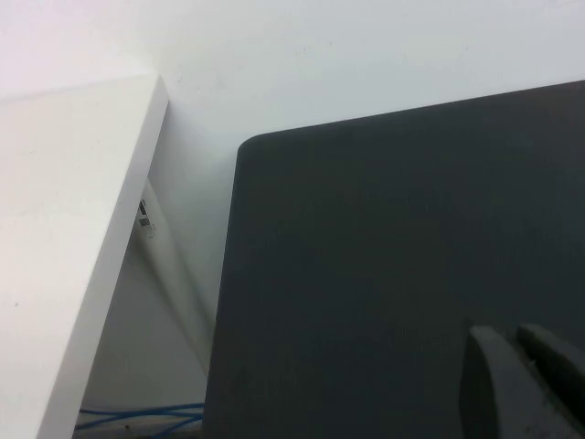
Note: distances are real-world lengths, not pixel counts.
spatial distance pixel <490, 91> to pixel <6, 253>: 506 mm
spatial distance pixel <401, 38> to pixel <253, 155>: 199 mm
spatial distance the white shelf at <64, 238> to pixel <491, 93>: 462 mm
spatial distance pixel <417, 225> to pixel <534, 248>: 95 mm
